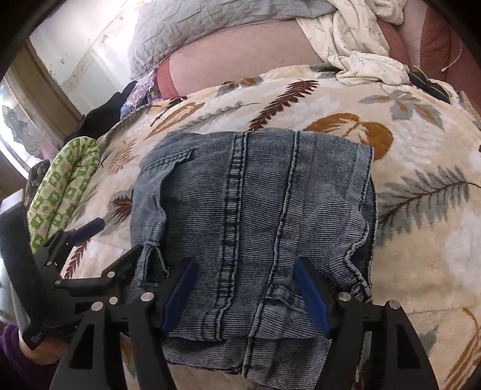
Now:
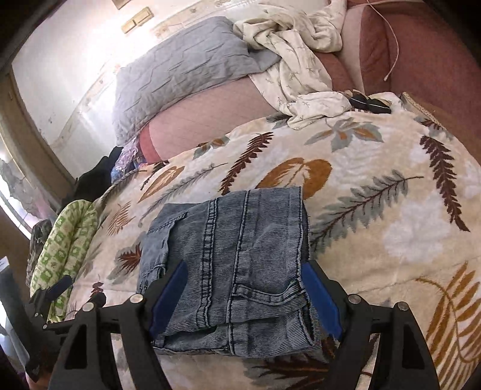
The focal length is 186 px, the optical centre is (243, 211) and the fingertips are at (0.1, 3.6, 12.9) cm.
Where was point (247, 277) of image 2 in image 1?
[290, 276]
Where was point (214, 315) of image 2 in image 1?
[233, 323]
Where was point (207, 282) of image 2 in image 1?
[229, 276]
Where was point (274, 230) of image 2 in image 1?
[331, 204]
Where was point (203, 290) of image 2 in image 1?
[221, 286]
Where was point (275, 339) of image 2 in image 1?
[308, 369]
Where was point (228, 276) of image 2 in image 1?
[261, 270]
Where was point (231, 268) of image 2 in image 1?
[267, 260]
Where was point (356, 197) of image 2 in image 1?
[422, 183]
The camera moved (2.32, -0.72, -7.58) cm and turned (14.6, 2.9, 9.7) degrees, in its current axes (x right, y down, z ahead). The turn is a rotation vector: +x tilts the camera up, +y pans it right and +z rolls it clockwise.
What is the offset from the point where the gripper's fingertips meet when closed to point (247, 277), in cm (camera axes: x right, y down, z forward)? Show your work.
Same point in image 1: (290, 276)
Lens distortion: small
Without the rotation = (290, 276) rotated by (-14.6, -2.9, -9.7) degrees = (301, 324)
Disparity in x = 301 − 247 = 54 px
Pixels from centre = 301 − 243 = 58 px
Depth = (focal length × move right − pixels from centre × move ahead) / disparity = (186 × 2.32 − 58 × (-7.58)) / 54 = (431.52 − (-439.64)) / 54 = 871.16 / 54 = 16.1 cm
Right of the camera ≈ 0.4 cm
Down from the camera ≈ 6.0 cm
Offset = (right, down, depth) − fingertips = (0.4, 6.0, 16.1) − (0.1, 3.6, 12.9) = (0.3, 2.4, 3.2) cm
Between the fingers? no
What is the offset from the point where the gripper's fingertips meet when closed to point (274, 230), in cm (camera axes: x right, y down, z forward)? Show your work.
Same point in image 1: (331, 204)
Lens distortion: too large to triangulate
Depth by eye ≈ 18.9 cm
Right of the camera = (x − centre x) × depth / focal length = (274 − 243) × 18.9 / 186 = 3.1 cm
Down from the camera = (y − centre y) × depth / focal length = (230 − 211) × 18.9 / 186 = 1.9 cm
Offset = (right, down, depth) − fingertips = (3.1, 1.9, 18.9) − (0.1, 3.6, 12.9) = (3.0, -1.7, 6.0) cm
Between the fingers? no
